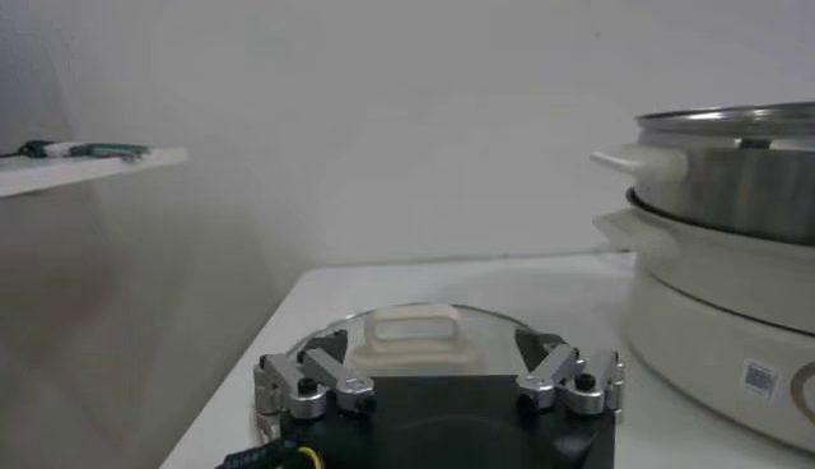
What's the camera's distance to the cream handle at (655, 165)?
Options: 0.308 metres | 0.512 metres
0.308 metres
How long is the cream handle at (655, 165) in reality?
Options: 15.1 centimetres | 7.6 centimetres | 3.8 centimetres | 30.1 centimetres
7.6 centimetres
